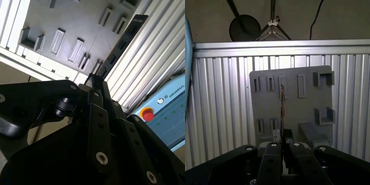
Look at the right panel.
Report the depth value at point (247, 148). Somewhere near 111 millimetres.
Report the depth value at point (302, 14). Somewhere near 1111 millimetres.
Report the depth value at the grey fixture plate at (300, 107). Somewhere near 397 millimetres.
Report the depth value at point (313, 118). Somewhere near 402 millimetres.
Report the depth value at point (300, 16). Somewhere near 1112 millimetres.
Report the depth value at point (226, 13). Somewhere near 1084 millimetres.
